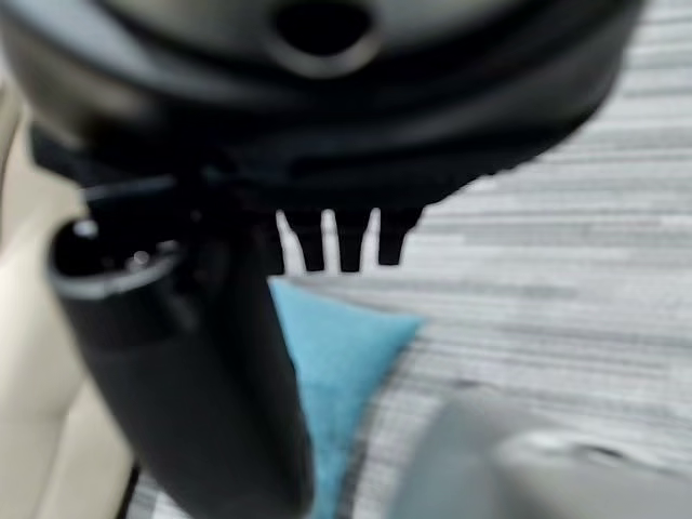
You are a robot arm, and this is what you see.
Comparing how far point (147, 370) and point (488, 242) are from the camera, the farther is point (488, 242).
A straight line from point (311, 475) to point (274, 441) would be 2.5 cm long.
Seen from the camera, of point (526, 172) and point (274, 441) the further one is point (526, 172).
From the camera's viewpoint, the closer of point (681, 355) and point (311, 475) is point (311, 475).
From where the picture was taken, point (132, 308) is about 4.8 cm away.
